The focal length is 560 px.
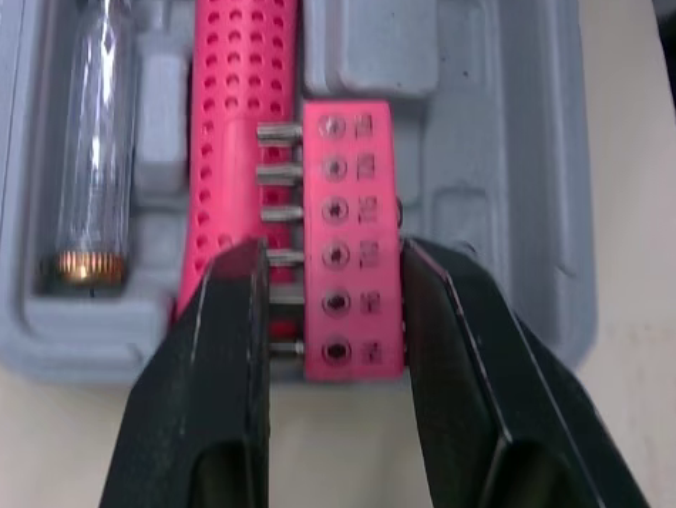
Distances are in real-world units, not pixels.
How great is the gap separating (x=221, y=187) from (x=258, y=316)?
0.139 ft

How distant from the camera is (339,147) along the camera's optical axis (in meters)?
0.10

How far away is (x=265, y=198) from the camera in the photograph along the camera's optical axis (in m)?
0.11

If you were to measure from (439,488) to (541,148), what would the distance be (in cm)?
7.7

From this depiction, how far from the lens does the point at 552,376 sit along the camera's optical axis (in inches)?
2.60

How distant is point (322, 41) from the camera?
0.390 ft

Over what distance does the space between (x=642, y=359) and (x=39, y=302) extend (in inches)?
5.52

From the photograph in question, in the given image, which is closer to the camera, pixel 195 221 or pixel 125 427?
pixel 125 427

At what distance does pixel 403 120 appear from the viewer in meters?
0.12

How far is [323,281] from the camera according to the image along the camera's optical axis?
9.7 cm

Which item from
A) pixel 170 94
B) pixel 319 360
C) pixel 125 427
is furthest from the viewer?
pixel 170 94

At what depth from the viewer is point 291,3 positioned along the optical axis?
11.9cm

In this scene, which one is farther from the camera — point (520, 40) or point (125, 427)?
point (520, 40)

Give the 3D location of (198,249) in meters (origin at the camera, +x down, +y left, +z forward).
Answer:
(-0.001, 0.027, 0.108)

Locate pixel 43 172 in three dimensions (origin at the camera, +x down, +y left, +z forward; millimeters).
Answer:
(-16, 58, 106)

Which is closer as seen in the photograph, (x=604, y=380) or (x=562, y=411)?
(x=562, y=411)

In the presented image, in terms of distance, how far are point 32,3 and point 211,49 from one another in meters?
0.04

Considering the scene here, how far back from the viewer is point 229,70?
0.11 metres

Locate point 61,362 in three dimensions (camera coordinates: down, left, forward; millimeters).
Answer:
(20, 51, 101)

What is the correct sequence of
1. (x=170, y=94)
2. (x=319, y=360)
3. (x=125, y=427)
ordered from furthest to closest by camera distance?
(x=170, y=94), (x=319, y=360), (x=125, y=427)

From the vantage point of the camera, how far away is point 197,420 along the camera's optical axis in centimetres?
6.0

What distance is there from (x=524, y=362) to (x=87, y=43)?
0.351 ft

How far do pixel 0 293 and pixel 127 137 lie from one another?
0.138ft
